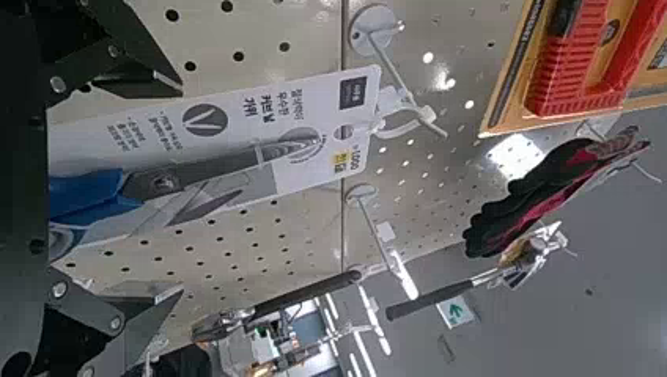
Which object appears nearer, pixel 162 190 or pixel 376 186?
pixel 162 190

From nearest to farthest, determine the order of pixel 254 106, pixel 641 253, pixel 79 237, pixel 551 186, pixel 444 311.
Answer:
pixel 254 106 < pixel 79 237 < pixel 551 186 < pixel 641 253 < pixel 444 311

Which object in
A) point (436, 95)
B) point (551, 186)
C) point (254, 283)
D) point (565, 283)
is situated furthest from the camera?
point (565, 283)

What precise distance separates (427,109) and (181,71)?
14.2cm

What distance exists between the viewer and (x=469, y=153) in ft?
1.248

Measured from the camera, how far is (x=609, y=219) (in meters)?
1.399

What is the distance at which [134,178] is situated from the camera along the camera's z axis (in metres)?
0.142

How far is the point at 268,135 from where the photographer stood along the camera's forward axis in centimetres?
15.1

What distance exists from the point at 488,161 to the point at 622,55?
20.8cm

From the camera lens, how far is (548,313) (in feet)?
5.622

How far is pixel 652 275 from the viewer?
1287 mm

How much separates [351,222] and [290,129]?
0.824 ft

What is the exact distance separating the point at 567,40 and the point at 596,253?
5.439 ft

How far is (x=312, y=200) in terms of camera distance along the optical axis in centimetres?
33.5

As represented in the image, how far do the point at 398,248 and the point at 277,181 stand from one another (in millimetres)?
352

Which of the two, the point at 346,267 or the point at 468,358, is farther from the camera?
the point at 468,358

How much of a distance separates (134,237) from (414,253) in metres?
0.388

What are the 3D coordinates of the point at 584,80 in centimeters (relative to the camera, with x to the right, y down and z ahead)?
(14.7, -6.6, 19.9)

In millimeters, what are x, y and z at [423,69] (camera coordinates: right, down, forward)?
(69, -97, 268)

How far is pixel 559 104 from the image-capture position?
0.203 metres

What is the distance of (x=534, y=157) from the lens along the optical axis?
44.4 cm

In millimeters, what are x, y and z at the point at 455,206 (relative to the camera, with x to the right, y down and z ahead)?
(162, 19, 463)

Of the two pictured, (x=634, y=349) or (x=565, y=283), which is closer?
(x=634, y=349)
